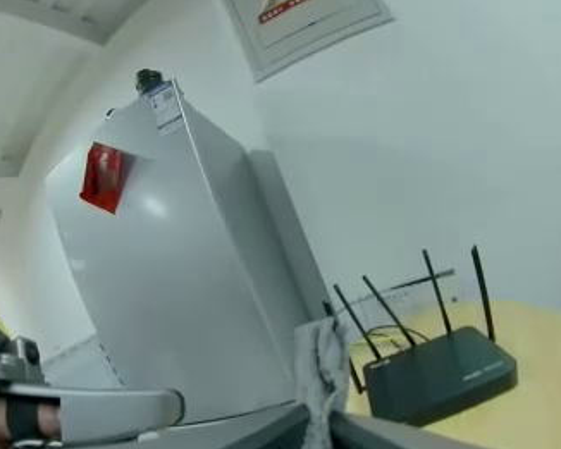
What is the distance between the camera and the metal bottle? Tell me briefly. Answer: This image doesn't seem to have a metal bottle in it.
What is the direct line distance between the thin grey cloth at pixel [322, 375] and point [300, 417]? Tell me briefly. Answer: It's about 0.8 inches.
